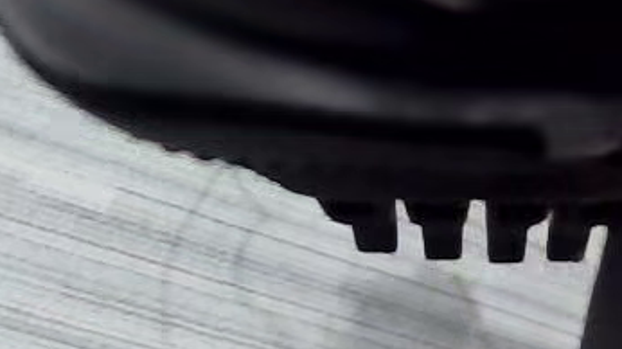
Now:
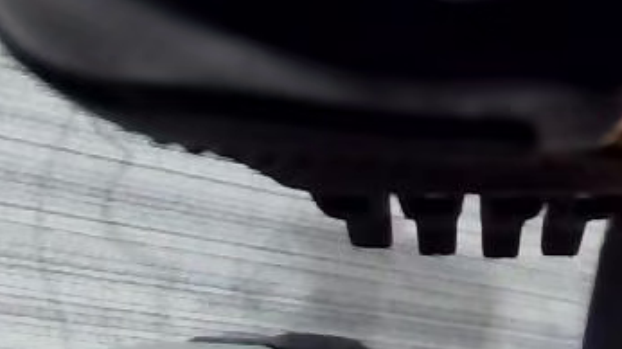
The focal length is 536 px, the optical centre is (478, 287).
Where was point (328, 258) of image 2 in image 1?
[408, 335]
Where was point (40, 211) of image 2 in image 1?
[163, 265]
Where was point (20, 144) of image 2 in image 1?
[156, 204]
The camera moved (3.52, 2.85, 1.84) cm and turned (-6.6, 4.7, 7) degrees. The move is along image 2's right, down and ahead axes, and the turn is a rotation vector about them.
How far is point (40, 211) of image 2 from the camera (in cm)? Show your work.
In image 1: (163, 265)
Lens distortion: small
With the camera's turn undone = (163, 265) rotated by (6.6, -4.7, -7) degrees = (94, 244)
Disparity in x = 94 - 40 = 54 px
Pixels from centre = 94 - 478 = -384 px
Depth = (focal length * move right - pixels from centre * move ahead) / disparity = (536 * 3.52 - (-384) * 1.84) / 54 = (1886.72 - (-706.56)) / 54 = 2593.28 / 54 = 48.0 cm
